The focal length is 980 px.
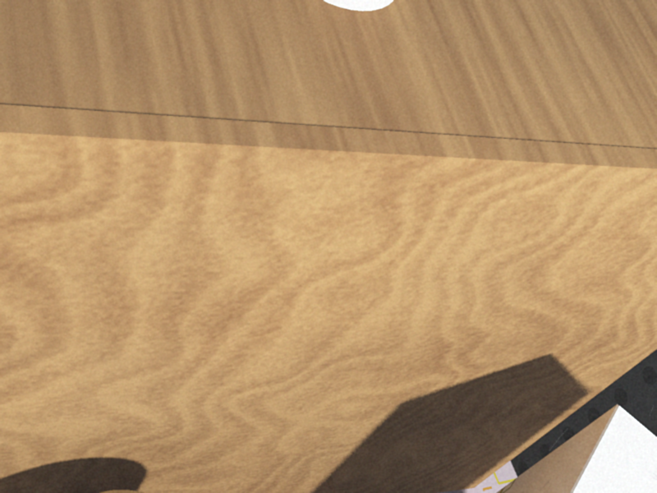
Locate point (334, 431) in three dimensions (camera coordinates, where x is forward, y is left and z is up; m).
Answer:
(0.425, -0.003, -0.080)

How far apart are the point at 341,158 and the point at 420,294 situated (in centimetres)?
9.2

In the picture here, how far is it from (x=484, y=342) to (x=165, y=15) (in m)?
0.19

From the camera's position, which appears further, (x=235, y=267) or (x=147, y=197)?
(x=235, y=267)

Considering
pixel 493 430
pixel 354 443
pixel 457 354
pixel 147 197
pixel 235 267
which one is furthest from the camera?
pixel 493 430

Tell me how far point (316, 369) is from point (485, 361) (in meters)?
0.08

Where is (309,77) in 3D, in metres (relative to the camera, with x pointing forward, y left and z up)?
(0.262, 0.005, 0.045)

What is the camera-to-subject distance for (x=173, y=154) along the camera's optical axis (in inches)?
9.21

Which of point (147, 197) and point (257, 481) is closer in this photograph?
point (147, 197)

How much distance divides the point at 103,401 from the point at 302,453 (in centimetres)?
12.4

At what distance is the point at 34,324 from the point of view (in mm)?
284

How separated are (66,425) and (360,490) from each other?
206mm

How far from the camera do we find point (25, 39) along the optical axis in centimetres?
23.1

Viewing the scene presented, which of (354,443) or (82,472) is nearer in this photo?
(82,472)

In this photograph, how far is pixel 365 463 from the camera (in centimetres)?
47.3

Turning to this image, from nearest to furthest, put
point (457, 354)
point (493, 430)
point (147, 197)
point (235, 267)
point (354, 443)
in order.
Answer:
point (147, 197)
point (235, 267)
point (457, 354)
point (354, 443)
point (493, 430)

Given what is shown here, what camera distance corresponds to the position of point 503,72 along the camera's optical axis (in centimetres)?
29.8

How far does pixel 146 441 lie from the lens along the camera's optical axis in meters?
0.38

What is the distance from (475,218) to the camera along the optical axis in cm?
29.7

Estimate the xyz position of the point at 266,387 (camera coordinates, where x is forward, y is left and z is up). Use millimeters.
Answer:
(366, 23, -53)

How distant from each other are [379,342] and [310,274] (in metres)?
0.07

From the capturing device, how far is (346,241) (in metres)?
0.29

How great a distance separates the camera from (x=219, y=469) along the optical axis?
1.407 feet
